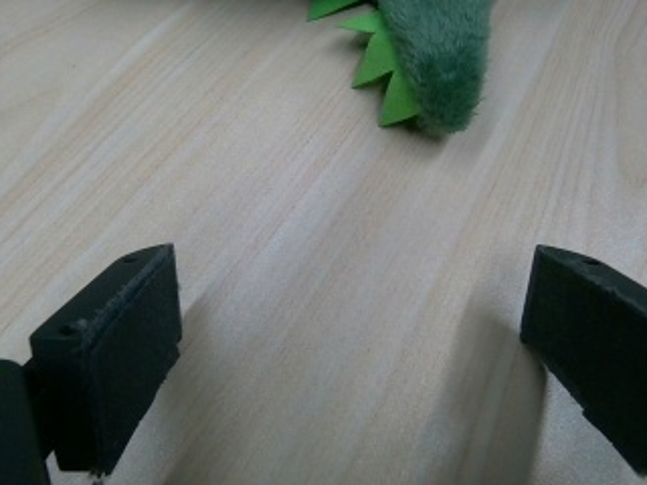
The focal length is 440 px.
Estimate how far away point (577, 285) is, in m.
0.08
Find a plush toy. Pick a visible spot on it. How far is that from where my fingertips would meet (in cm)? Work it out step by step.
Where the fingertips would meet: at (350, 271), depth ~ 11.4 cm
Plush toy: at (425, 55), depth ~ 11.7 cm
Ahead = object depth - fingertip depth = 11.7 - 11.4 = 0.3 cm
Right of the fingertips ~ 2.0 cm
Down from the fingertips ~ -5.8 cm
Distance = sqrt(ahead**2 + right**2 + down**2) = sqrt(0.3**2 + 2.0**2 + (-5.8)**2) = 6.1 cm
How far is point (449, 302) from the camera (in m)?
0.11
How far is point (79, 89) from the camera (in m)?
0.14
